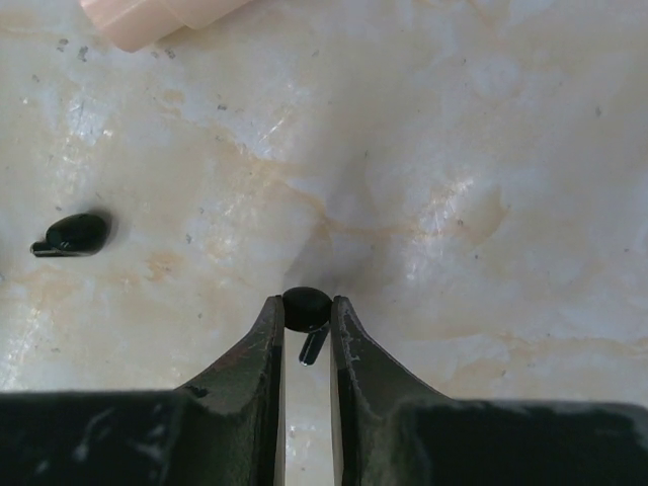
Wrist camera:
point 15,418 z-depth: 3.3 cm
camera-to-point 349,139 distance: 14.1 cm
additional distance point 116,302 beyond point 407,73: 3.3 cm
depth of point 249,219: 15.2 cm
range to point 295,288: 15.1 cm
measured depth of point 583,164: 13.8 cm
